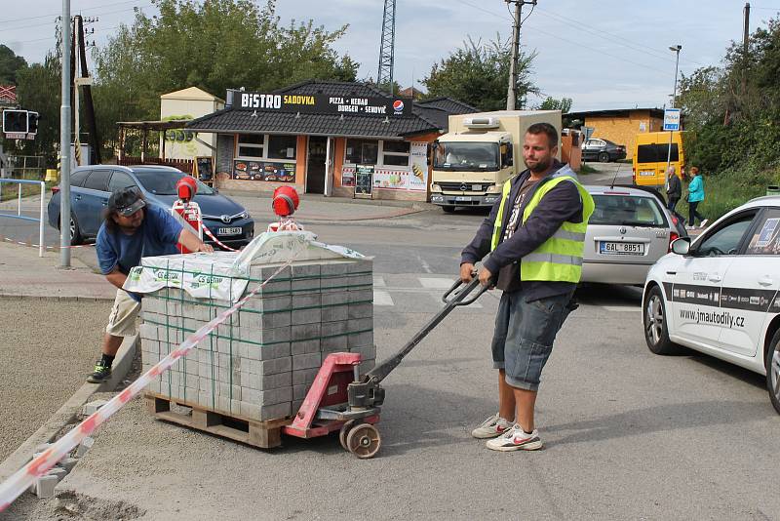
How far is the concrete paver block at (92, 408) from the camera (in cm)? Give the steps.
Edge pixels: (82, 415), (104, 400)
True span ≈ 18.3 cm
Span in the image = √((104 - 82)² + (415 - 400)²) = 27 px
Focal length ≈ 910 px
Depth = focal length × true span / span in the image = 910 × 18.3 / 27 = 616.8 cm
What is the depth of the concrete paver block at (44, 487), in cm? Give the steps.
Edge pixels: (34, 483), (57, 483)
True span ≈ 12.6 cm
Span in the image = 57 - 34 = 23 px
Depth = focal length × true span / span in the image = 910 × 12.6 / 23 = 498.5 cm
